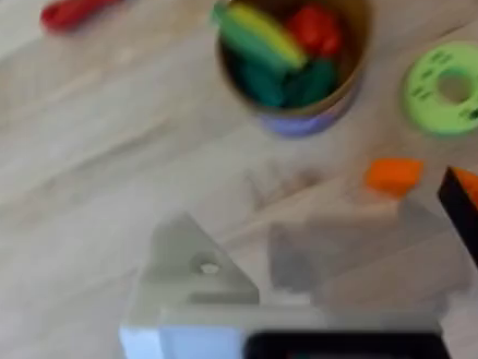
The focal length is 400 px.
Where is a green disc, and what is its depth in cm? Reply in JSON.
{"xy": [459, 64], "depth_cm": 38.9}
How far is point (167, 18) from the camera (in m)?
0.492
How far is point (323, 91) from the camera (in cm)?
36.8
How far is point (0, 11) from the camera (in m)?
0.550
